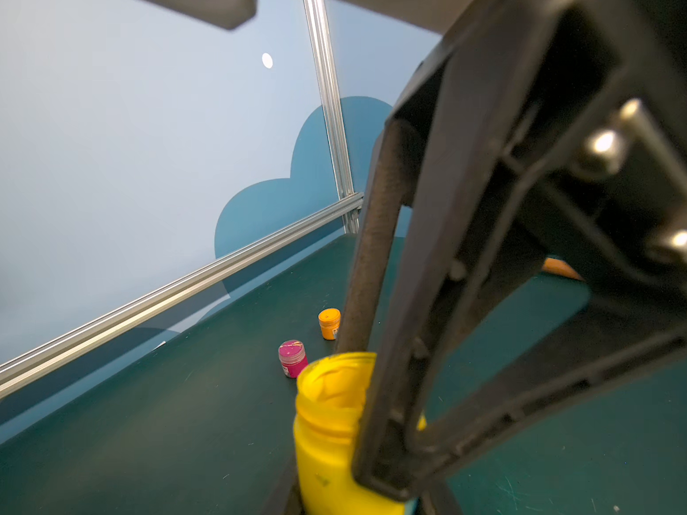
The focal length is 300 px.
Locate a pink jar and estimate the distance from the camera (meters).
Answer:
[293,357], 0.357 meters

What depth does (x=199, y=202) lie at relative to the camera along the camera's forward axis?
0.56 metres

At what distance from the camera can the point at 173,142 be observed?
520 millimetres

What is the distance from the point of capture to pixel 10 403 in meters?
0.38

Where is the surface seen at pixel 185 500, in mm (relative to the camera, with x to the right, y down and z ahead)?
(-143, 205, 257)

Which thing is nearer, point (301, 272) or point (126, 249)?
point (126, 249)

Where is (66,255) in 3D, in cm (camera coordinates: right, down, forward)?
(-38.7, -0.2, 43.3)

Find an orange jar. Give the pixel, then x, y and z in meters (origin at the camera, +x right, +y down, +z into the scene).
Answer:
(329, 323), at (-0.019, 0.090, 0.418)

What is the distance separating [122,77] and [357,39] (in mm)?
449

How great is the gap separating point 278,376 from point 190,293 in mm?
245

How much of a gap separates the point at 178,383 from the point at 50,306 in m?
0.21

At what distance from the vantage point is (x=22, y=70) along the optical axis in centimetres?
39.2

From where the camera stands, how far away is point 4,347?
1.292 ft

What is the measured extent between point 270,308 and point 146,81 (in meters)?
0.38

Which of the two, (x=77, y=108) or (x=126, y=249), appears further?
(x=126, y=249)

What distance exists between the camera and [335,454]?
6.2 centimetres

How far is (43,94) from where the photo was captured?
0.41m

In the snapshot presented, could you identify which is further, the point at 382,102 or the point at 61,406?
the point at 382,102

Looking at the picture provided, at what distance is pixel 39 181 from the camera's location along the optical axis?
410 mm
